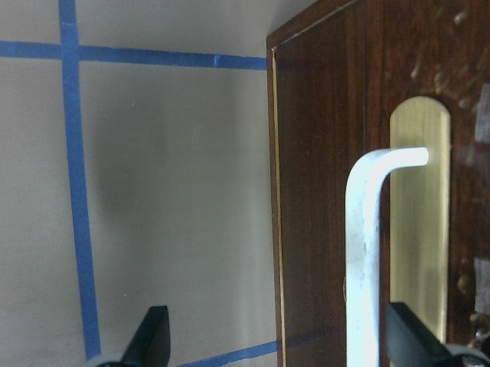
lateral/vertical alignment correction for the white bent handle near (370, 171)
Use cm. Reply in plain English.
Lining the jaws up with the white bent handle near (370, 171) requires a translation of 3.5 centimeters right and 6.5 centimeters up.
How far would my fingertips travel in a straight line to get to the brass plate near (419, 121), in cm? Reply in plain English.
The gap between the jaw tips and the brass plate near (419, 121) is about 10.3 centimeters.
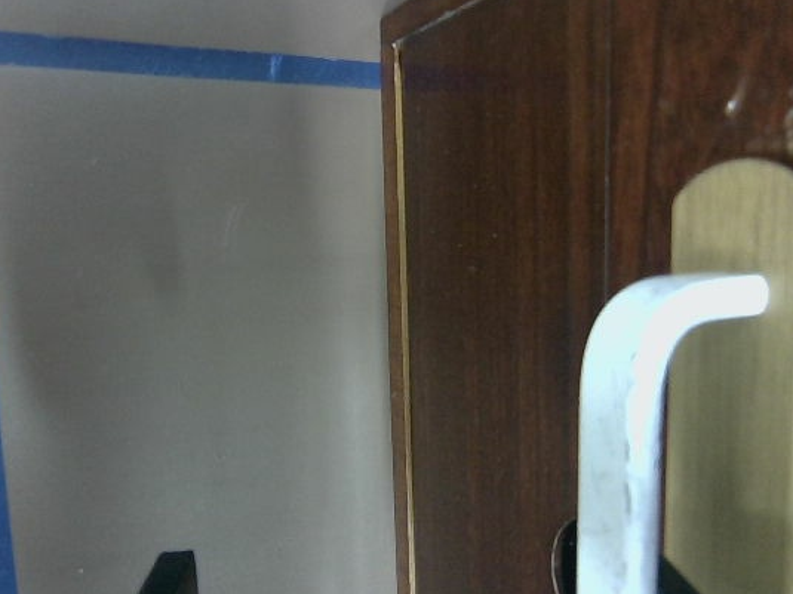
lateral/vertical alignment correction for the brass plate near (740, 402)
Use cm. Reply in plain English.
Lining the jaws up with the brass plate near (740, 402) requires a translation of 6.1 centimeters right and 4.5 centimeters up.
How far would my fingertips travel in a straight line to get to the white bent handle near (642, 325), in cm? Reply in plain English.
The gap between the jaw tips and the white bent handle near (642, 325) is about 8.0 centimeters.
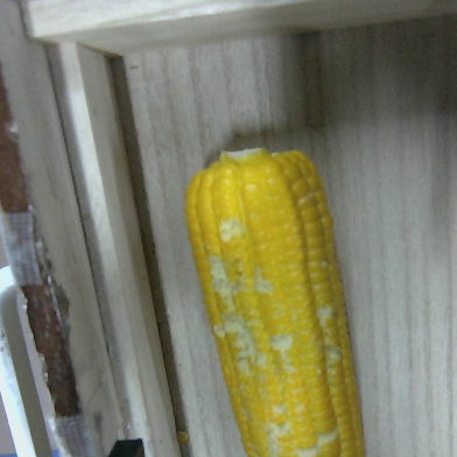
lateral/vertical alignment correction for the white bent handle near (2, 328)
Use cm. Reply in plain English.
Lining the jaws up with the white bent handle near (2, 328) requires a translation of 10.6 centimeters left and 2.8 centimeters up.
